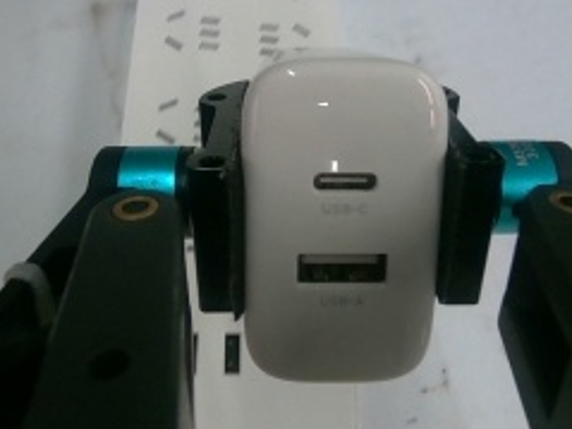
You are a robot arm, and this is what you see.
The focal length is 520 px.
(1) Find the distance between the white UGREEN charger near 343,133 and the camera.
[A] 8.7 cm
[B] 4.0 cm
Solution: [A] 8.7 cm
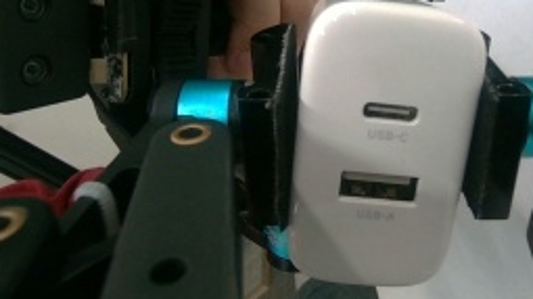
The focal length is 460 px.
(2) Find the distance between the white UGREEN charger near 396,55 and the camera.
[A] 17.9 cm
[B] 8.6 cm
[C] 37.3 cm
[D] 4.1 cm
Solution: [B] 8.6 cm
